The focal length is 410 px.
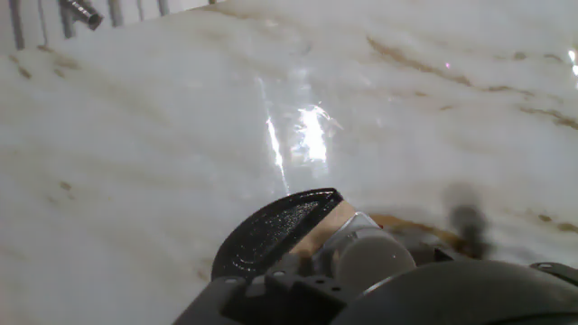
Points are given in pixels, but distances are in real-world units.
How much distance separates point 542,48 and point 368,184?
0.188m

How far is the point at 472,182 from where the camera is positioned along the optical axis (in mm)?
346

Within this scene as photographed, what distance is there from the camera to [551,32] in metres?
0.349

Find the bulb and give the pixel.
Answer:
(372, 257)

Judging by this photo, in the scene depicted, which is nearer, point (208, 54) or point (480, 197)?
point (480, 197)

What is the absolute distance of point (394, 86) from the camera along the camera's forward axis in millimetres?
356

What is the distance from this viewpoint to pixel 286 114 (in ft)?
1.185

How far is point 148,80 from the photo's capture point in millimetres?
373

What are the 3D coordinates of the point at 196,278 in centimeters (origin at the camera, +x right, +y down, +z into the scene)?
(-8.6, 10.0, 35.7)

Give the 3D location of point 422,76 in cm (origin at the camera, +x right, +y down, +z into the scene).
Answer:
(11.0, -7.6, 35.5)

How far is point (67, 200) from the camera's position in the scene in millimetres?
369

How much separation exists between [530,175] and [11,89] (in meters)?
0.470

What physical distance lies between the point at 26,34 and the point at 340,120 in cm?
30.6

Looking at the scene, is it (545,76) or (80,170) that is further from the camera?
(80,170)

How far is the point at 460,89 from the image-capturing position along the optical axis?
1.154 feet

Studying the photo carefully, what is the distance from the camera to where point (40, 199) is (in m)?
0.371

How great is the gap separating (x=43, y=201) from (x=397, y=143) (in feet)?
1.051
